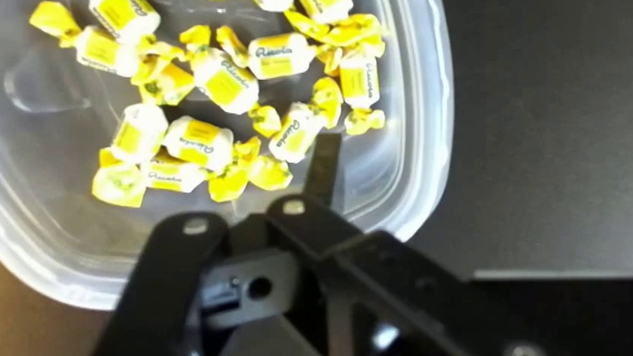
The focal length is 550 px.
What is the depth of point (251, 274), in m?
0.113
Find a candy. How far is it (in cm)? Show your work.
Pixel: (136, 142)
Edge pixels: (128, 163), (151, 104)
Apparent span = sqrt((151 - 128)^2 + (163 - 104)^2) = 63 px
Physical span ≈ 3.1 cm
Depth = focal length * physical span / apparent span = 550 * 3.1 / 63 = 27.1 cm
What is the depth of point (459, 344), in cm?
7.2
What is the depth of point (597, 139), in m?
0.257
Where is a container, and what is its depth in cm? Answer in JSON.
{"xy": [13, 109], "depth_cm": 23.3}
